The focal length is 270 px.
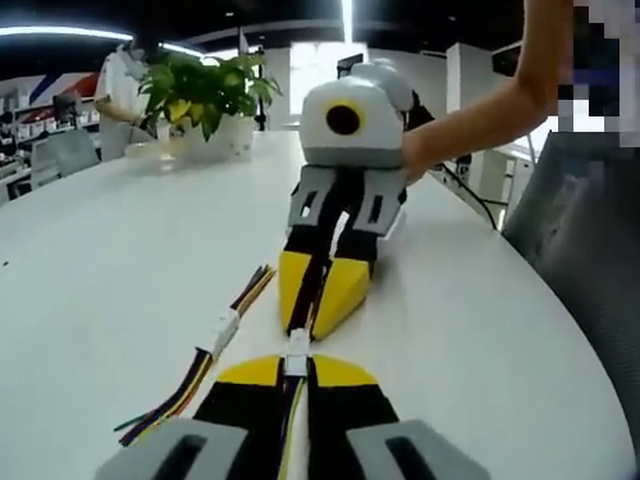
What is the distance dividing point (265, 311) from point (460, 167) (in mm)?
4193

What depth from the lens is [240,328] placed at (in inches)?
5.87

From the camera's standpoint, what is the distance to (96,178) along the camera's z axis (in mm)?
552

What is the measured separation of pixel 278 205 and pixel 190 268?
6.47 inches

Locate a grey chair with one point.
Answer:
(609,245)

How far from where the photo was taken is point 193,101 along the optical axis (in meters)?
0.516

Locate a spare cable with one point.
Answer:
[223,333]

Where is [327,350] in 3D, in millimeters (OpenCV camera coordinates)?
(4, 59, 138)

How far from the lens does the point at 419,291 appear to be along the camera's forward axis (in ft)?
0.617

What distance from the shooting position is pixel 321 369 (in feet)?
0.328

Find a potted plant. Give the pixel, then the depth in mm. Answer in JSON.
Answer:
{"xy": [202, 92], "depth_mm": 527}

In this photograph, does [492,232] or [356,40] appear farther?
[356,40]

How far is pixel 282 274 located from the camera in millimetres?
159

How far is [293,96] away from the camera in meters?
5.153

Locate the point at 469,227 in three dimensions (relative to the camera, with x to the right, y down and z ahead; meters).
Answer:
(0.188, -0.015, 0.304)

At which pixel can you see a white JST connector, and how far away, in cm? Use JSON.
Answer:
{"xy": [297, 352], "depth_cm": 12.9}

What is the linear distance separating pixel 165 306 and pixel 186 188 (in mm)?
319

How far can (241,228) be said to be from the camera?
276mm

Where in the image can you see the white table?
(59, 298)

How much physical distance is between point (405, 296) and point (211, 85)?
62.6cm

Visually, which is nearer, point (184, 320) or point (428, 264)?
point (184, 320)

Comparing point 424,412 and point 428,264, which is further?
point 428,264
